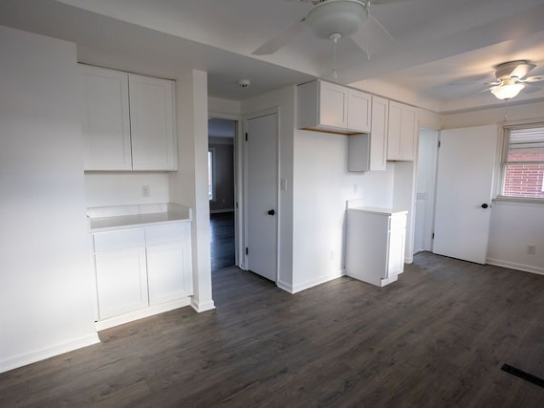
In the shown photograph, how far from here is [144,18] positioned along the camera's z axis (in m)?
1.91

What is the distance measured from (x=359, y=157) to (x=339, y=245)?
3.75 feet

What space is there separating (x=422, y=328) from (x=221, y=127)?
19.6 feet

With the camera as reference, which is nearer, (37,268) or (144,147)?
(37,268)

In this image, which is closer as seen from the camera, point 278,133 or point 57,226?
point 57,226

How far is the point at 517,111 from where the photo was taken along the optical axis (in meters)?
4.18

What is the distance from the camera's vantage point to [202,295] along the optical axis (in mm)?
2941

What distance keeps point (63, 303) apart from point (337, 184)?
9.80ft

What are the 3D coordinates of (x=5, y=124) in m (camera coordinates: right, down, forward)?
(-1.78, -0.53, 1.96)

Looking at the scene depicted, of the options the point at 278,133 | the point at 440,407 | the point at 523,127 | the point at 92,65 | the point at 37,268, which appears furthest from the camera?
the point at 523,127

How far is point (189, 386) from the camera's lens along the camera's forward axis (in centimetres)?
195

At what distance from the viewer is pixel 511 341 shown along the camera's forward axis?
8.18ft

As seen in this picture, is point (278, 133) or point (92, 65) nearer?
point (92, 65)

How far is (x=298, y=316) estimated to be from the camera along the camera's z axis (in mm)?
2860

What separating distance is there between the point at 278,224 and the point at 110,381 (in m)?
2.16

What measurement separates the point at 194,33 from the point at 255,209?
2.22 meters

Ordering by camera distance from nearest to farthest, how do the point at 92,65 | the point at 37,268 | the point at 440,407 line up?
1. the point at 440,407
2. the point at 37,268
3. the point at 92,65

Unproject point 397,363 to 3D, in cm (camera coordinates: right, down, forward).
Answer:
(92, 117, 220)

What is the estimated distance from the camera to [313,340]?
2.47 m

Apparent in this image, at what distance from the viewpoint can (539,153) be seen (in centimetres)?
411

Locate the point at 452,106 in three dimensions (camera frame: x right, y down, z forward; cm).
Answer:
(267, -144, 444)

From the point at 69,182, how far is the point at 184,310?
1573 millimetres

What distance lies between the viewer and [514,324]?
2768 millimetres
